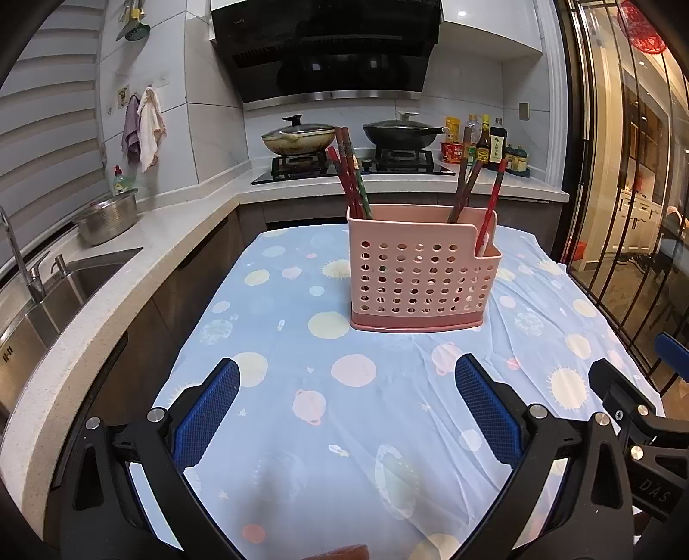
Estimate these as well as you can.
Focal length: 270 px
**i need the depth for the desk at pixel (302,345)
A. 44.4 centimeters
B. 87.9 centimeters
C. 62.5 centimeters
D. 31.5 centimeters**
D

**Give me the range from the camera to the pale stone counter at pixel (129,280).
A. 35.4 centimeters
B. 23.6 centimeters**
A

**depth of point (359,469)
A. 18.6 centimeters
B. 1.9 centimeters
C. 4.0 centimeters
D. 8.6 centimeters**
A

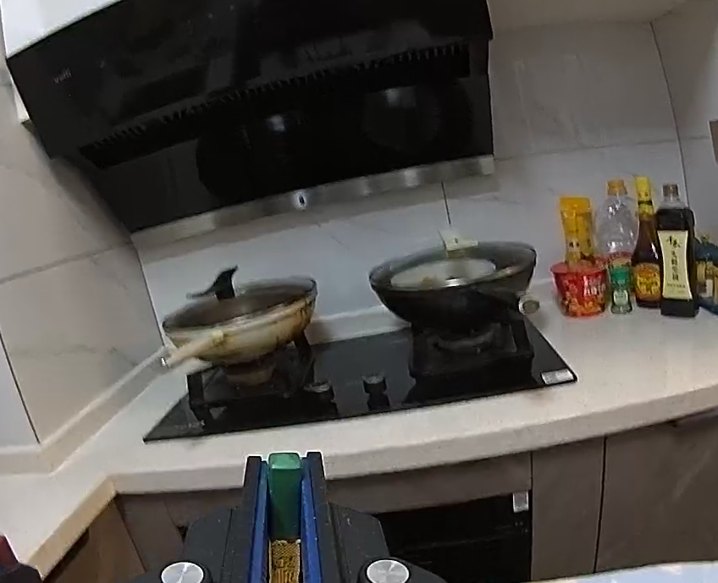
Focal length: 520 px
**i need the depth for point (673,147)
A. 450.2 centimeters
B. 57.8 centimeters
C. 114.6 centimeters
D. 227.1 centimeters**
C

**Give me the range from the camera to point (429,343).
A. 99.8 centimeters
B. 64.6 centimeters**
A

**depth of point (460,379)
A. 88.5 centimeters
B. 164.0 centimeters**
A

